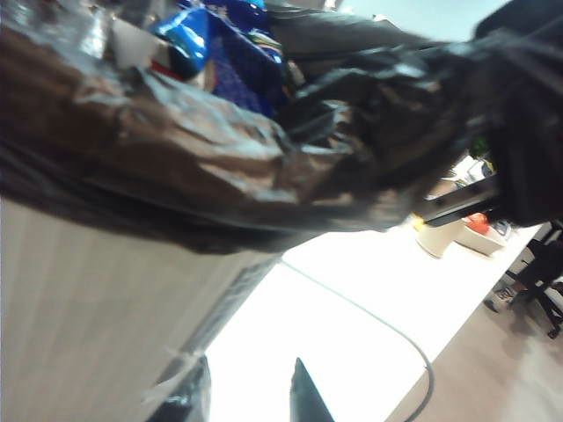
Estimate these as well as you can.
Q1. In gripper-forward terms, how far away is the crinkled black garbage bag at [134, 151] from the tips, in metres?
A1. 0.024

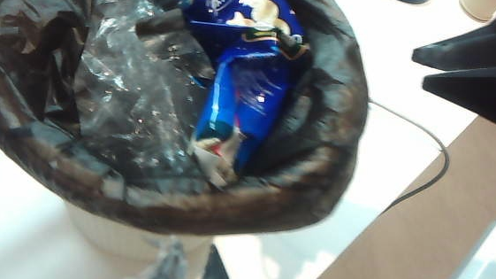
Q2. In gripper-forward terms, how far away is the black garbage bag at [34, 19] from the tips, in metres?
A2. 0.156

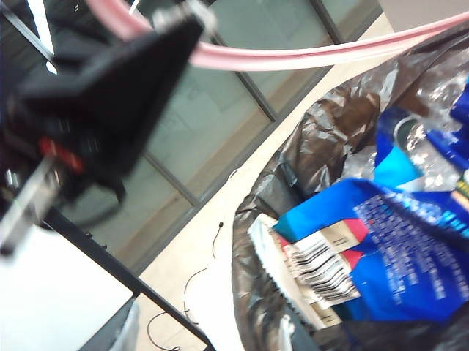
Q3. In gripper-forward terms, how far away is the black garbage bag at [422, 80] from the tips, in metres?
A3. 0.143

